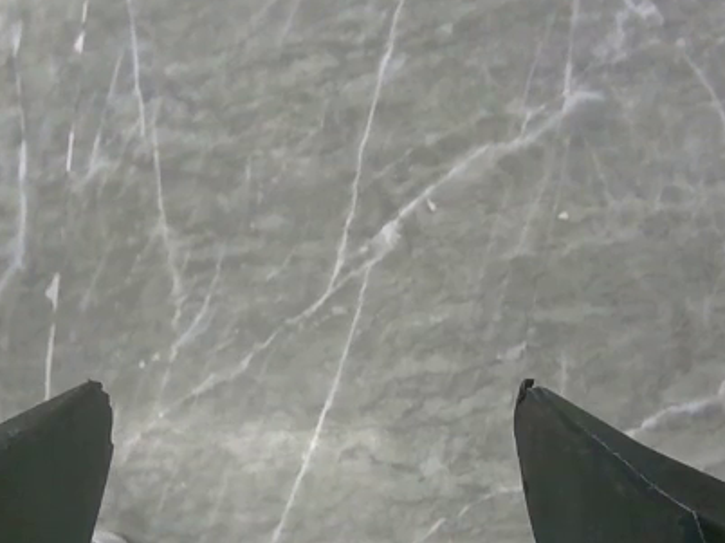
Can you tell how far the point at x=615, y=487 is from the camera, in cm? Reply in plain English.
The point at x=615, y=487 has a depth from the camera of 9.6 centimeters.
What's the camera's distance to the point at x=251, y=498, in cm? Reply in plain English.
Relative to the camera, the point at x=251, y=498 sits at a depth of 40.0 centimeters.
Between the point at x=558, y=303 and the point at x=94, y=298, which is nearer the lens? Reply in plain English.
Out of the point at x=94, y=298 and the point at x=558, y=303, closest to the camera is the point at x=558, y=303.
